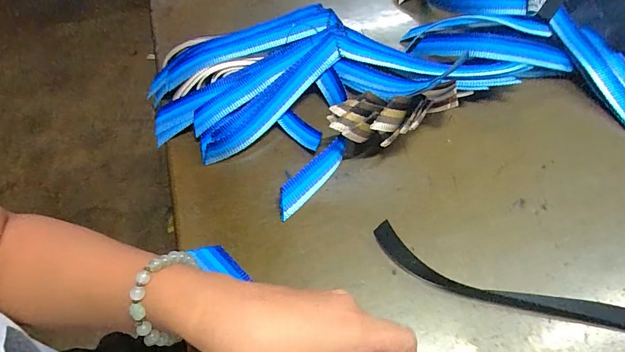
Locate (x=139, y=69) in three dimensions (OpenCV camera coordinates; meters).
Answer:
(-0.244, -0.150, 0.520)

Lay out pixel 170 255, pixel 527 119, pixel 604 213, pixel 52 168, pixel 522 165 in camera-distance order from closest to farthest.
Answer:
pixel 170 255
pixel 604 213
pixel 522 165
pixel 527 119
pixel 52 168

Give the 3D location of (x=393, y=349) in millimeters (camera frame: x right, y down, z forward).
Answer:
(46, 98, 208)

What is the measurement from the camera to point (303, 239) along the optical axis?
30.4cm

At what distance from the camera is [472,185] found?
0.330m

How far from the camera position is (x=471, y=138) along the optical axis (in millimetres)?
356

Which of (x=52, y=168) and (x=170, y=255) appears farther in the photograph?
(x=52, y=168)

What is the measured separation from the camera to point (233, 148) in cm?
34.6

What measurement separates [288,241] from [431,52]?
10.62 inches

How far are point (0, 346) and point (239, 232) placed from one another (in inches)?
6.44

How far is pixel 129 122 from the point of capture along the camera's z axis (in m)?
0.562

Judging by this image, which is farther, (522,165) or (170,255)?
(522,165)

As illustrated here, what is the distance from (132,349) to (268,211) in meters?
0.186

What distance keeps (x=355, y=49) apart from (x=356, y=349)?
0.302 m

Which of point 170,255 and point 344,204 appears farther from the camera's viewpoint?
point 344,204

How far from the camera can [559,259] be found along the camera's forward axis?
288 millimetres

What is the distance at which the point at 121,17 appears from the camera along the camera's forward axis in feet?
1.633

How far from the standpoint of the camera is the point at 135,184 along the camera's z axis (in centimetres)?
63.3

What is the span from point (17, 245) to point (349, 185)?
250 mm

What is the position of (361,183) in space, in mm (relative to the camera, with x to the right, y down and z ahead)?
(44, 7, 334)

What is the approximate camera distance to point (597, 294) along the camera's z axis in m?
0.268

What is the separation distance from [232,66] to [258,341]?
0.284 m

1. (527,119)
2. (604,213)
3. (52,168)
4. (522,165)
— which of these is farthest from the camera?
(52,168)
